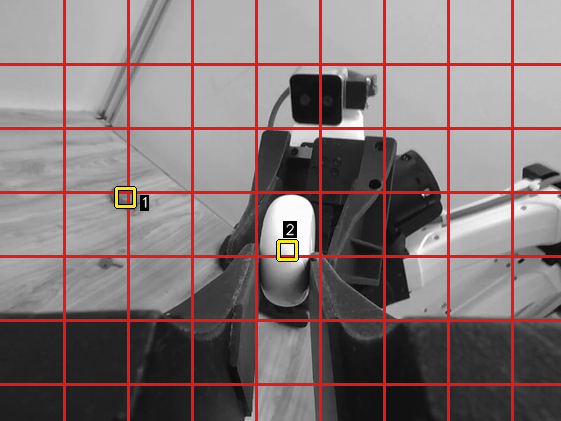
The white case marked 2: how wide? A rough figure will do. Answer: 2 cm.
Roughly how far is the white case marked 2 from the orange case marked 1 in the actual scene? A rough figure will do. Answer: 51 cm.
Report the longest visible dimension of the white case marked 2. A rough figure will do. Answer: 5 cm.
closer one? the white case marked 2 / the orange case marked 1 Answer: The white case.
